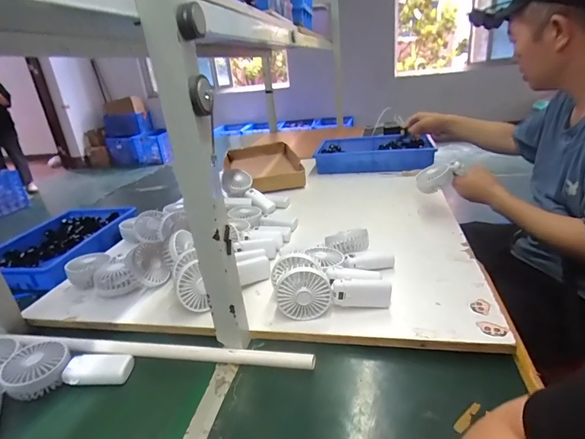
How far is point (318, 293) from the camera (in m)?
0.57
